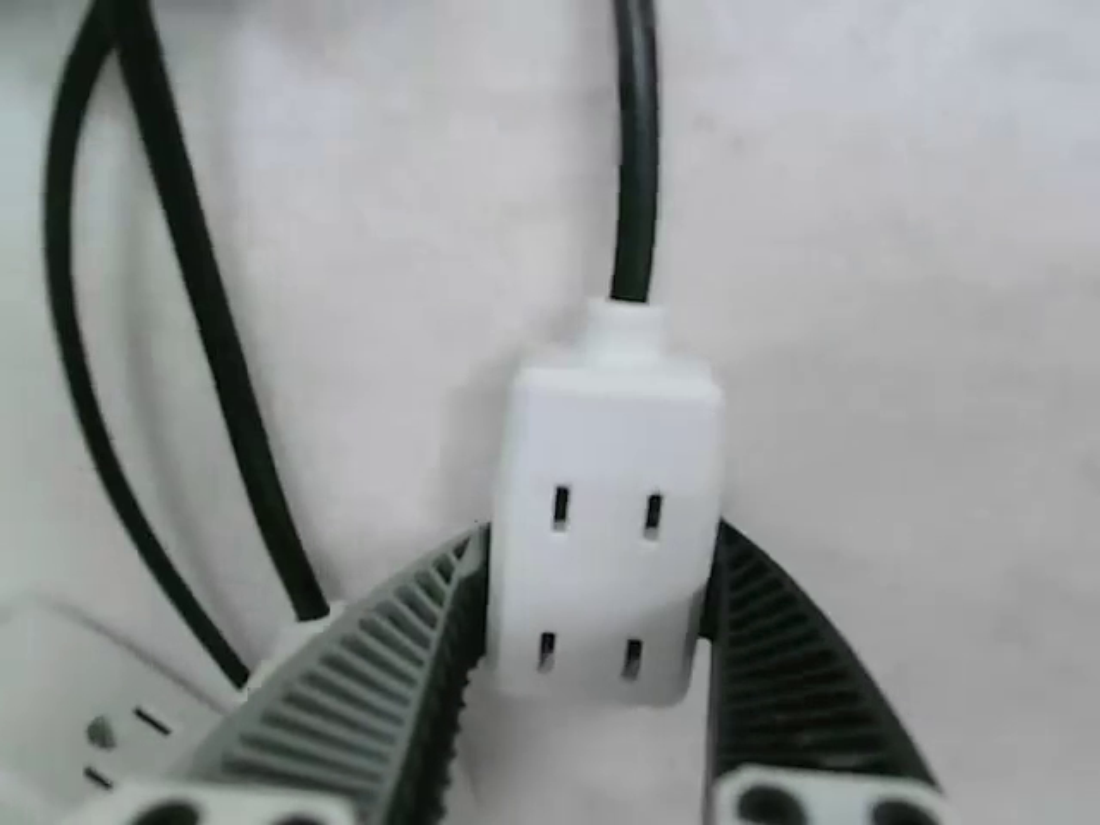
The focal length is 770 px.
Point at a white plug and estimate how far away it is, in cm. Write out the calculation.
Location: (609, 482)
Edges: (590, 697), (625, 305)
Span in the image = sqrt((625 - 590)**2 + (697 - 305)**2) = 394 px
Actual span ~ 6.0 cm
Distance = focal length * actual span / span in the image = 770 * 6.0 / 394 = 11.7 cm
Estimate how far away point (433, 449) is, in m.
0.145
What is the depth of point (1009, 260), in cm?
12.0
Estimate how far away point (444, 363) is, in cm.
13.9
